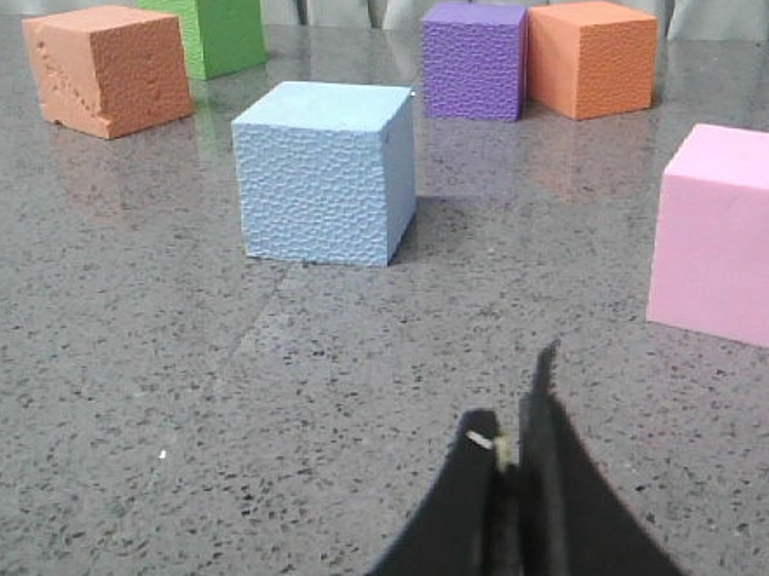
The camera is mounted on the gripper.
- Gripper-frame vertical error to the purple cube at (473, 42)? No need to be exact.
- 1 mm up
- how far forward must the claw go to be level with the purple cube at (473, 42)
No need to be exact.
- Approx. 424 mm
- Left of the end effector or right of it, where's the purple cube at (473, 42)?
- Left
